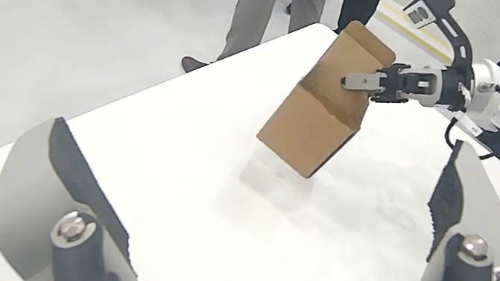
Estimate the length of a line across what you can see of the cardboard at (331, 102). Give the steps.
Real size ~ 20.0 cm
Opposite edges: (282, 160), (382, 43)
Size in pixels = sqrt((382 - 282)**2 + (160 - 43)**2) = 154 px
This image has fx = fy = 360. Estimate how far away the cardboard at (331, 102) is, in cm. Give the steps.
Depth = focal length * real size / size in pixels = 360 * 20.0 / 154 = 46.8 cm
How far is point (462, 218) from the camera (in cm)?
9.2
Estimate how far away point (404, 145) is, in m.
0.71
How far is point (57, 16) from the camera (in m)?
1.49
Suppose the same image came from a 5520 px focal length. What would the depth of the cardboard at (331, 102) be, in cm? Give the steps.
Depth = focal length * real size / size in pixels = 5520 * 20.0 / 154 = 716.9 cm
